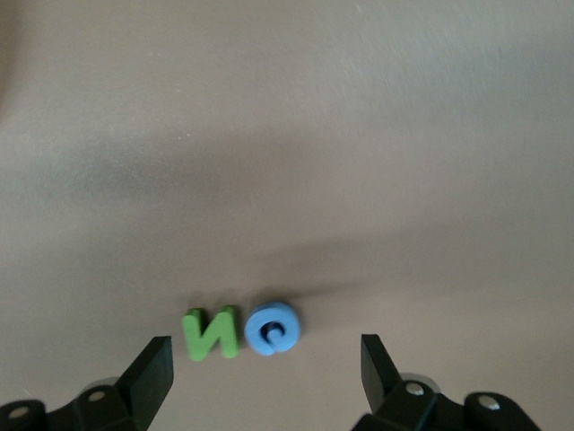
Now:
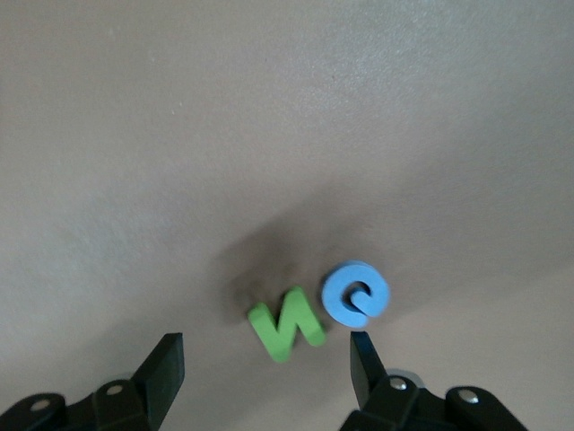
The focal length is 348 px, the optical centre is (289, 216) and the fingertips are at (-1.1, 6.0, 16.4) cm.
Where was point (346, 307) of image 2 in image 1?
[261, 339]
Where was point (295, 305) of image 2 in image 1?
[222, 323]
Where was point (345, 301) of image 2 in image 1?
[262, 334]
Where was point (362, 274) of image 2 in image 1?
[282, 317]
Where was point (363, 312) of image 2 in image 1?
[273, 346]
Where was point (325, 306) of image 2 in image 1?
[245, 331]
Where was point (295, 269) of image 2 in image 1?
[233, 293]
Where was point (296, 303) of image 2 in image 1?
[223, 321]
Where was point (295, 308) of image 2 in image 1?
[221, 325]
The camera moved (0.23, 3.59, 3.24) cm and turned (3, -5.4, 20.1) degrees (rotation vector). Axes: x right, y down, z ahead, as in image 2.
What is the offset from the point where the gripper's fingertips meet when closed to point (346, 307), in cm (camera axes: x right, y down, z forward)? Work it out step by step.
Match in image 1: (261, 339)
Lens distortion: small
Corrected for the turn = (261, 339) rotated by (-3, 5.4, -20.1) degrees = (341, 356)
Shift in y = 356 - 307 = 49 px
Pixels from centre = 356 - 216 = 140 px
Depth = (focal length · move down - pixels from centre · move ahead) / shift = (348 · 3.59 - 140 · 3.24) / 49 = (1249.32 - 453.6) / 49 = 795.72 / 49 = 16.2 cm
Right of the camera = (x - centre x) · depth / focal length = (346 - 289) · 16.2 / 348 = 2.7 cm
Down from the camera = (y - centre y) · depth / focal length = (307 - 216) · 16.2 / 348 = 4.2 cm
From the fingertips = (right, down, depth) - fingertips = (2.7, 4.2, 16.2) - (-1.1, 6.0, 16.4) = (3.8, -1.8, -0.2) cm
Between the fingers? maybe
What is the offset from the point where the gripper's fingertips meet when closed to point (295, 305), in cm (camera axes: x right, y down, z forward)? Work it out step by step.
Match in image 1: (222, 323)
Lens distortion: small
Corrected for the turn = (222, 323) rotated by (-3, 5.4, -20.1) degrees = (298, 353)
Shift in y = 353 - 305 = 48 px
Pixels from centre = 353 - 216 = 137 px
Depth = (focal length · move down - pixels from centre · move ahead) / shift = (348 · 3.59 - 137 · 3.24) / 48 = (1249.32 - 443.88) / 48 = 805.44 / 48 = 16.8 cm
Right of the camera = (x - centre x) · depth / focal length = (295 - 289) · 16.8 / 348 = 0.3 cm
Down from the camera = (y - centre y) · depth / focal length = (305 - 216) · 16.8 / 348 = 4.3 cm
From the fingertips = (right, down, depth) - fingertips = (0.3, 4.3, 16.8) - (-1.1, 6.0, 16.4) = (1.4, -1.7, 0.4) cm
Between the fingers? maybe
